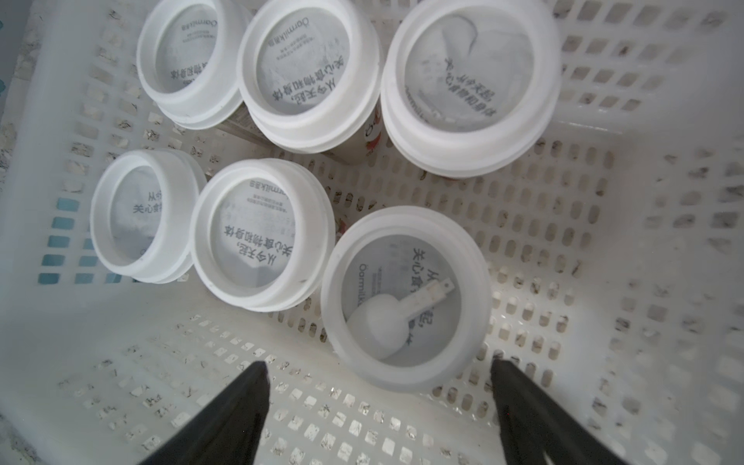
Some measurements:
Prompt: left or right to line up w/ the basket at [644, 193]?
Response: right

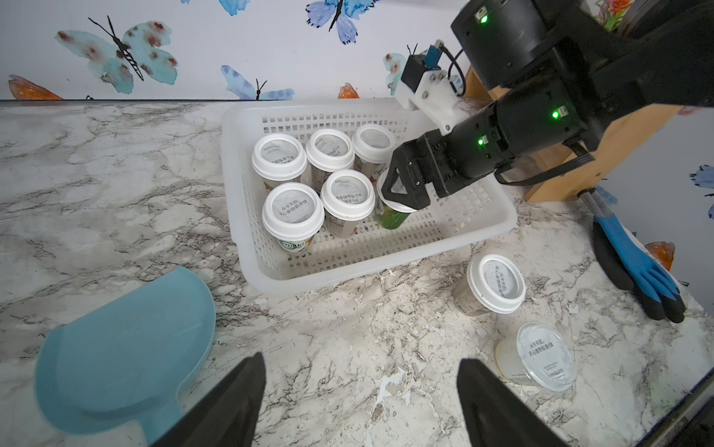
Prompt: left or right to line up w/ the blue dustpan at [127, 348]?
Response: left

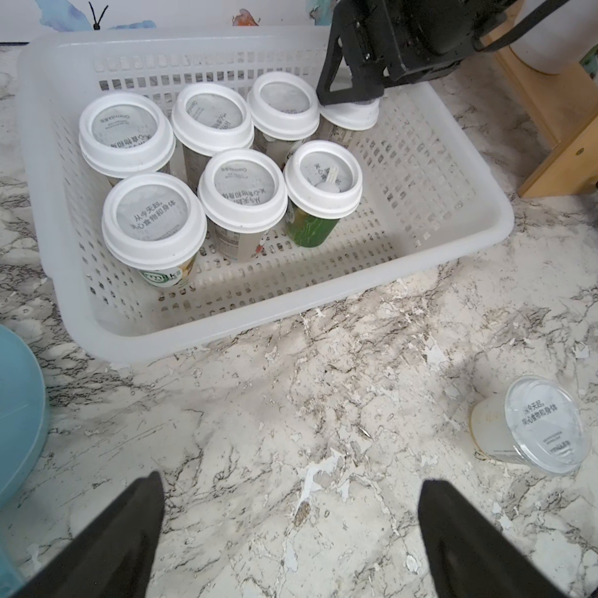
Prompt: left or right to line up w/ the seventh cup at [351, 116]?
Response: right

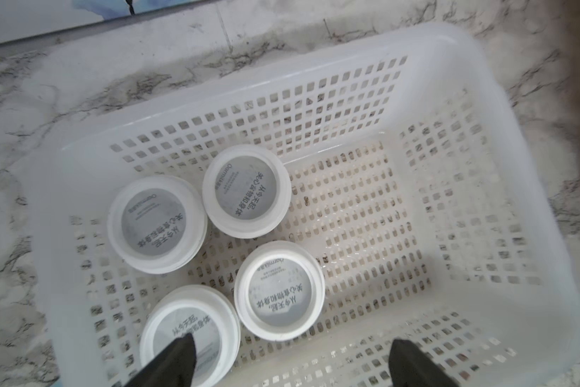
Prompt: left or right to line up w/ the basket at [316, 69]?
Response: right

